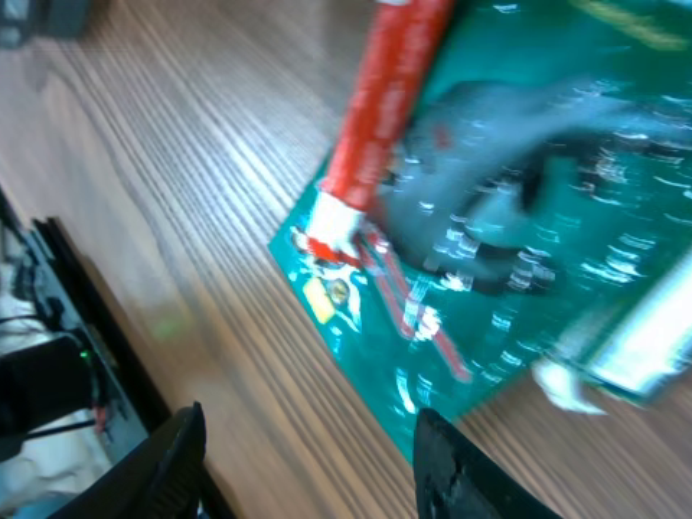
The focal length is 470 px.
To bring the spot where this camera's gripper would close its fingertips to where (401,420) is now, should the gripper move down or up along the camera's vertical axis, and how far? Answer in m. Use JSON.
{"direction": "down", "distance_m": 0.037}

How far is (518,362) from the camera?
6.61 inches

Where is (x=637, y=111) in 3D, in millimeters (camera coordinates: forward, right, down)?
(142, 84, -43)

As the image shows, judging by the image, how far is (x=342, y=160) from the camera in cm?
21.0

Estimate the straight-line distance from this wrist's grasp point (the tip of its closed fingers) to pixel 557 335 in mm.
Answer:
101

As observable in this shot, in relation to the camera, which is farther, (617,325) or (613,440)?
(613,440)

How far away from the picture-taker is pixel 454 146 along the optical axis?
183 mm

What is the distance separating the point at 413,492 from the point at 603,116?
19.8 cm

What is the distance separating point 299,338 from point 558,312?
0.15 metres

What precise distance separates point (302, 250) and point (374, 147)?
7.0 cm

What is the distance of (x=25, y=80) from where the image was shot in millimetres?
403

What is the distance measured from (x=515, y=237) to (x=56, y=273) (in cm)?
37.3

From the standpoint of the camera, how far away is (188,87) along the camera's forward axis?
284 mm

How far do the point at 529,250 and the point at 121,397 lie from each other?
323 mm

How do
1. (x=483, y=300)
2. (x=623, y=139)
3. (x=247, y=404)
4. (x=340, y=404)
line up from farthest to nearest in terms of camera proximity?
(x=247, y=404) > (x=340, y=404) > (x=483, y=300) > (x=623, y=139)

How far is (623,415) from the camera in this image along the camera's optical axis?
18.5cm

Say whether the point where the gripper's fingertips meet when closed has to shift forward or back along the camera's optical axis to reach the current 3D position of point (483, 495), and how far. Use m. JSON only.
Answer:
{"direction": "back", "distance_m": 0.032}

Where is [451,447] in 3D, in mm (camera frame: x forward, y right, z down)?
(75, 17, 30)

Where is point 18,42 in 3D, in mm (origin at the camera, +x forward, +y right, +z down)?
(311, -233, -155)

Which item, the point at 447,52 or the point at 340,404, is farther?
the point at 340,404

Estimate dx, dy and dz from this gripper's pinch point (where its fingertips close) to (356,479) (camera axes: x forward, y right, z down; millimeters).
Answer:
(172, 14, 90)

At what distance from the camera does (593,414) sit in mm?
191

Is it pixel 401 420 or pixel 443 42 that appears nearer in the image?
pixel 443 42

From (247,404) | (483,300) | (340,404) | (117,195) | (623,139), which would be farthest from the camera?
(117,195)

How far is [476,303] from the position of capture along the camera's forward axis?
7.00 inches

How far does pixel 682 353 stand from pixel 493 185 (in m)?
0.08

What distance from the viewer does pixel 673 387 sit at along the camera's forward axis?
0.17 metres
